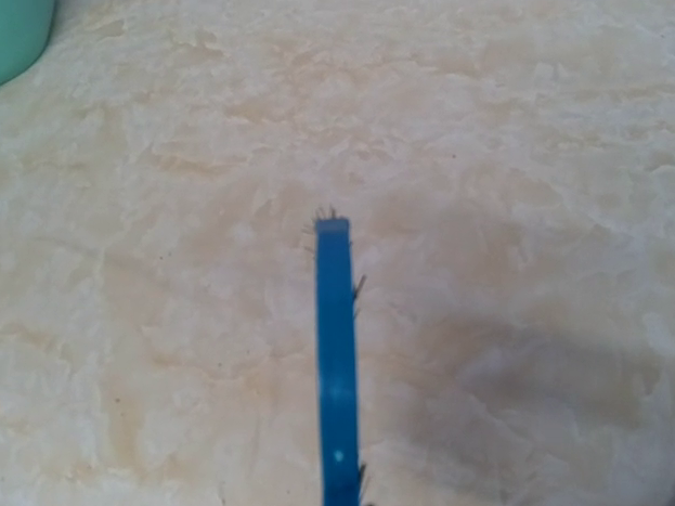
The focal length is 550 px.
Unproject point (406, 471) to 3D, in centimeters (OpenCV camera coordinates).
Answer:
(3.1, 9.7, 23.4)

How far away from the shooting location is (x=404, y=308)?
27.4cm

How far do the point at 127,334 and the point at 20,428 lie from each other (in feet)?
0.275

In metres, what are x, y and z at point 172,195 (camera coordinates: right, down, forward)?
(-0.105, -0.037, 0.343)

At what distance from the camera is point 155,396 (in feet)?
0.901

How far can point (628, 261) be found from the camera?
26.3 centimetres

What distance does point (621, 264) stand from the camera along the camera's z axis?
0.863 ft

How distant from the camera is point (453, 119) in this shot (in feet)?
1.086

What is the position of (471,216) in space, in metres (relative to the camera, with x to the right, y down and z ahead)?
(0.073, -0.020, 0.294)

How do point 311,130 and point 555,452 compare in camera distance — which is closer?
point 555,452

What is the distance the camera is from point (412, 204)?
0.305 metres

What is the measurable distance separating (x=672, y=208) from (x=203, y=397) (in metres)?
0.268

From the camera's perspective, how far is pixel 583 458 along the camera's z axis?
0.221 meters

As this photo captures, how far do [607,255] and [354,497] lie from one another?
20.8 cm

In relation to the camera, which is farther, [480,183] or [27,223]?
[27,223]

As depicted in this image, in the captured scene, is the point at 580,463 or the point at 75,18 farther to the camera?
the point at 75,18

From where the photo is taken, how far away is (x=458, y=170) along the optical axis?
1.020ft

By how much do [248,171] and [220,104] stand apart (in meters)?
0.071

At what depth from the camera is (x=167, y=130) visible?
1.233 feet

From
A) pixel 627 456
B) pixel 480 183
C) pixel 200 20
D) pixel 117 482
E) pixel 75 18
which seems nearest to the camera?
pixel 627 456

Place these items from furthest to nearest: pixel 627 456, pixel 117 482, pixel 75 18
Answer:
pixel 75 18 → pixel 117 482 → pixel 627 456

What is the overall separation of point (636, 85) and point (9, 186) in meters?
0.450

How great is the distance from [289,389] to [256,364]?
0.023 metres
